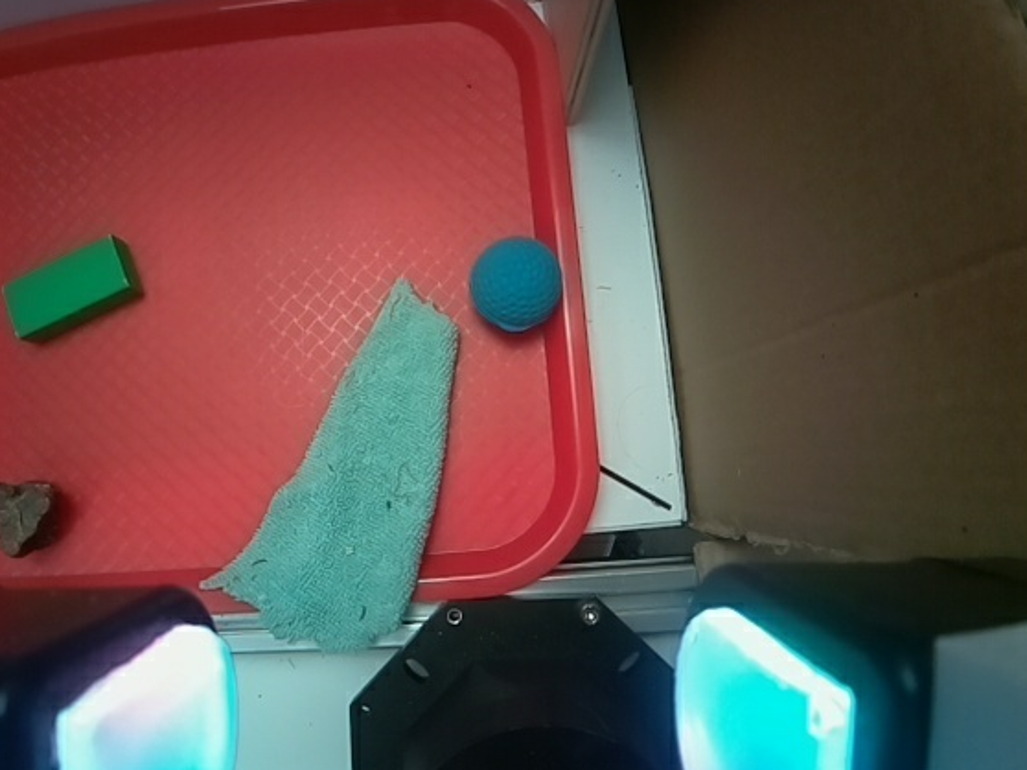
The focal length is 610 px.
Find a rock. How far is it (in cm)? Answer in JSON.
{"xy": [15, 513], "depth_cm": 27.3}
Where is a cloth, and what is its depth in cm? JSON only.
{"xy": [363, 479], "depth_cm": 28.2}
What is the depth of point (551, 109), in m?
0.30
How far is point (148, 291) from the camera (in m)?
0.30
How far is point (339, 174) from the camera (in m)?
0.31
